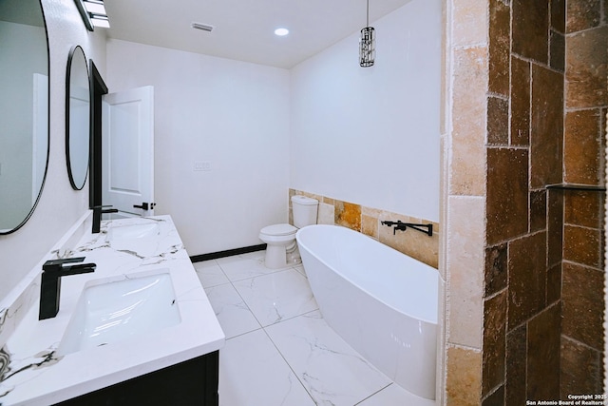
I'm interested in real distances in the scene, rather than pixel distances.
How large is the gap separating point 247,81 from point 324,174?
1.69m

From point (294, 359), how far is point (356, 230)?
141cm

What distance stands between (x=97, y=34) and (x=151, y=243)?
2.16 metres

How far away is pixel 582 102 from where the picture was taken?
1234mm

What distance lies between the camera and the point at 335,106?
10.3ft

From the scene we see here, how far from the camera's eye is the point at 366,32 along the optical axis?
2.23 meters

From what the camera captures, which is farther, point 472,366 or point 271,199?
point 271,199

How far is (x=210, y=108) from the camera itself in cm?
354

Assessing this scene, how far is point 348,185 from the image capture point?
119 inches

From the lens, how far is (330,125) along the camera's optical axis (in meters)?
3.24

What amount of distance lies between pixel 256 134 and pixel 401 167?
7.26ft

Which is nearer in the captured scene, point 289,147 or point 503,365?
point 503,365

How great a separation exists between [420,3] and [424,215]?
1664mm

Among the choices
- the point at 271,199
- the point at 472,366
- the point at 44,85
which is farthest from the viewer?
the point at 271,199

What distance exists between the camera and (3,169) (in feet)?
2.66

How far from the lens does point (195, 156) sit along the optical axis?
3.50 m

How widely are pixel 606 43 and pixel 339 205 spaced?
2.27 m

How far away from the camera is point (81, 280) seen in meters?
1.17

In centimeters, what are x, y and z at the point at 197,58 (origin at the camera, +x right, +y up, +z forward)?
(-132, 178, 341)

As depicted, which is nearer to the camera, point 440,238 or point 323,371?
point 440,238

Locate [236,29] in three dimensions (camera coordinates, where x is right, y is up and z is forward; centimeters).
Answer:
(-68, 173, 277)

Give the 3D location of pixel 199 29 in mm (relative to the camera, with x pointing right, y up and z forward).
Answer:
(-1037, 1733, 2750)

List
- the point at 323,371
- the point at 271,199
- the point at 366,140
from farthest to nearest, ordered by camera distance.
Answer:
the point at 271,199 → the point at 366,140 → the point at 323,371
